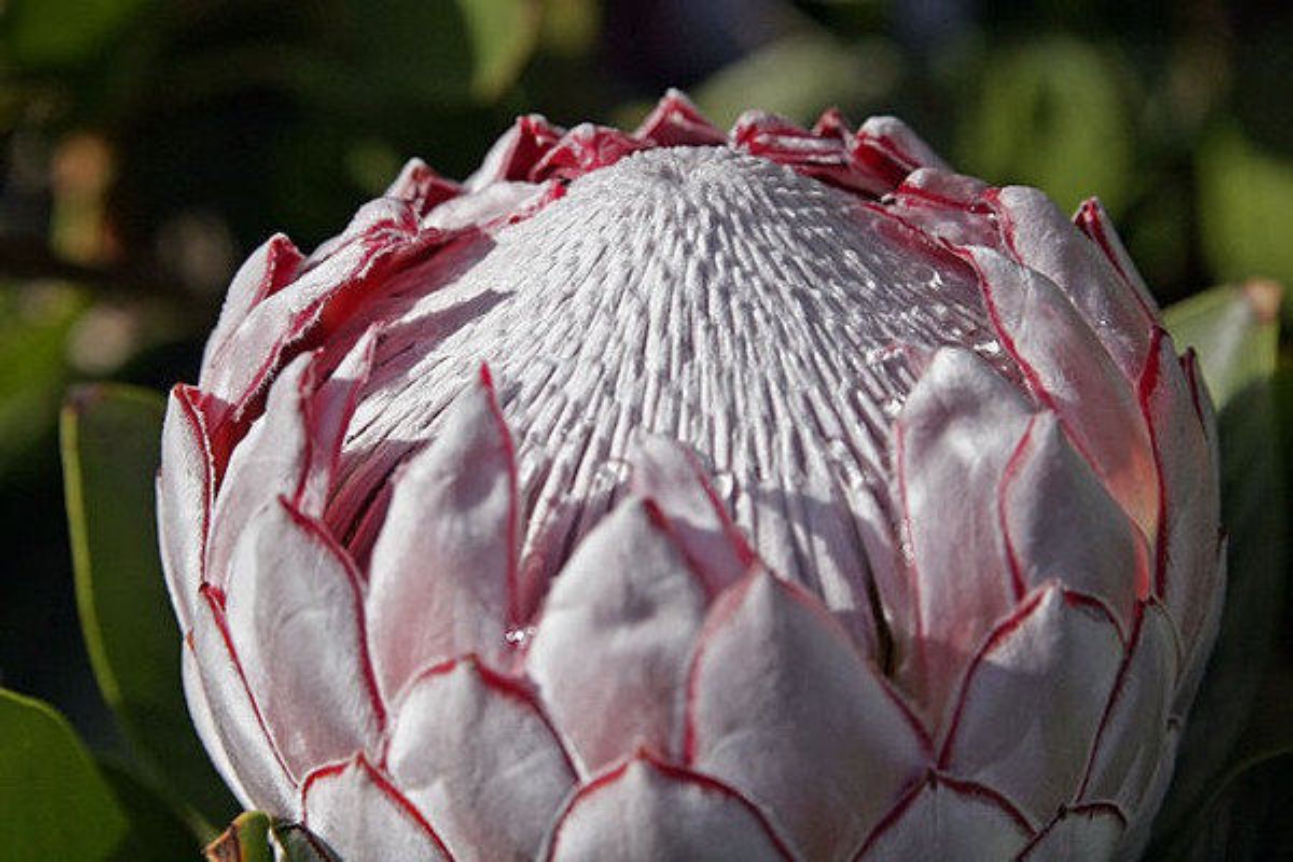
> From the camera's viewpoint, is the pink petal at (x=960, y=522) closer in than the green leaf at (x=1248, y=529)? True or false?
True.
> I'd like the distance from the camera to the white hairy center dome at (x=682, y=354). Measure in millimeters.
266
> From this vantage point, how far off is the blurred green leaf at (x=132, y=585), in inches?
13.1
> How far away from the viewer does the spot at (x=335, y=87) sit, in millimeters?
396
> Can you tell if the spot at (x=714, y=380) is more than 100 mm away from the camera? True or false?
True.
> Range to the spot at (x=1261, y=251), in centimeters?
40.2
